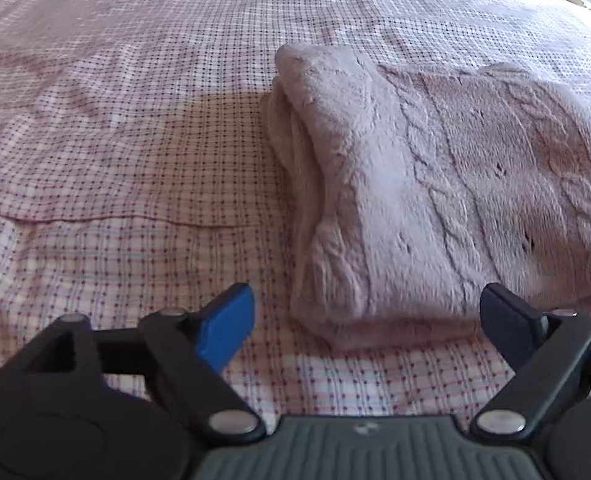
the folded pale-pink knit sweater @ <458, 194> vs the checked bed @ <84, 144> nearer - the folded pale-pink knit sweater
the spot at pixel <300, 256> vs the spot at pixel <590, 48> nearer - the spot at pixel <300, 256>
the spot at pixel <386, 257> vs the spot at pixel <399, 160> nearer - the spot at pixel <386, 257>
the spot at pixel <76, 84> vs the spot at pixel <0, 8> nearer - the spot at pixel <76, 84>
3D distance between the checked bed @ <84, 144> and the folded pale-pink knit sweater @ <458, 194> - 24cm
